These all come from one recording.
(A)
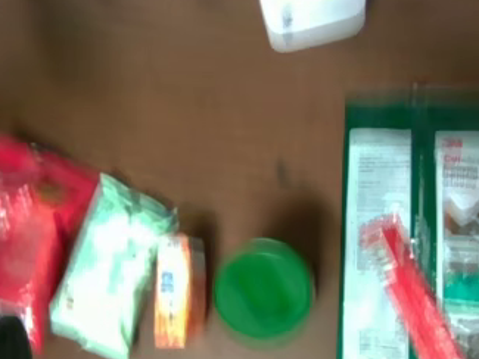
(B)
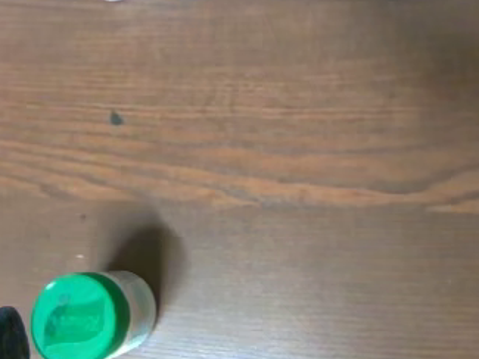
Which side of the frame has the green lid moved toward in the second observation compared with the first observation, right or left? left
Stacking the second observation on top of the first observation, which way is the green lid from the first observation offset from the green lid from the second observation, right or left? right
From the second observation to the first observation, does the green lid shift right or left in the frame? right
